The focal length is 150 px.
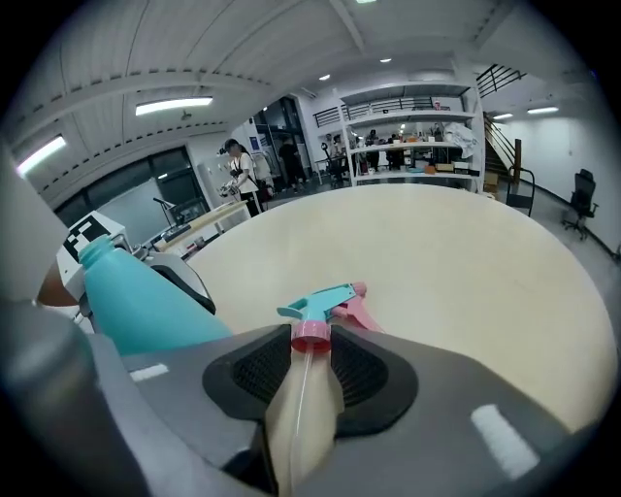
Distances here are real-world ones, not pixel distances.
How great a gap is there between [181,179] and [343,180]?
4429 millimetres

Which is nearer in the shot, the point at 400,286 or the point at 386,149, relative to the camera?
the point at 400,286

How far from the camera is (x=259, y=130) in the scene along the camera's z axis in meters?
4.153

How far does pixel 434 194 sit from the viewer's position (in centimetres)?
37.5

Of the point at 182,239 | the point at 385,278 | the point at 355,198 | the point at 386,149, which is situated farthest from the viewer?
the point at 386,149

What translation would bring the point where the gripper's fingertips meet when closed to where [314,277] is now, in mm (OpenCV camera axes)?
(13, -17, 104)

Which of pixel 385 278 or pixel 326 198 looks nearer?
pixel 385 278

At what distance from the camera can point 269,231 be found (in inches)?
16.74

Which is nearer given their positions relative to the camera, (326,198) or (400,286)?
(400,286)

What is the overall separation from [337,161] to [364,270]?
450.6cm

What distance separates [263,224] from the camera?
502 mm

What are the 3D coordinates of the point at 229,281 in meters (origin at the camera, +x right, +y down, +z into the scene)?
(-0.156, 0.054, 0.256)

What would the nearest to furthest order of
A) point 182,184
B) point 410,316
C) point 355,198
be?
point 410,316
point 355,198
point 182,184

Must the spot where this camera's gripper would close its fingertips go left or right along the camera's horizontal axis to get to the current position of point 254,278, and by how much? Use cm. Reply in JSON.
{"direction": "left", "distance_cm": 9.1}

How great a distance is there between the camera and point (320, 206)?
51.8cm

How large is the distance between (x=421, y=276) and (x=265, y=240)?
0.346 metres

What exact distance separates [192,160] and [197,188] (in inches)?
29.51

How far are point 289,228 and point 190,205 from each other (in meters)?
4.312

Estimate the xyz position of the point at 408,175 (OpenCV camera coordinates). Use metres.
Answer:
(1.392, -1.110, 1.732)

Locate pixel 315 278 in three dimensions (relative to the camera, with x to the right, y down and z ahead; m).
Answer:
(0.007, 0.037, 0.209)

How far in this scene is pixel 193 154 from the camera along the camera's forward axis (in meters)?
2.656

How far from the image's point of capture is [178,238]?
0.998m

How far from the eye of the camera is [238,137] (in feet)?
11.387

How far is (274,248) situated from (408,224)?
0.953 ft

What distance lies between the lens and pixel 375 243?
0.243 meters

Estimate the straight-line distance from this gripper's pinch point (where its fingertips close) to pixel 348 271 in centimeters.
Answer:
11.7
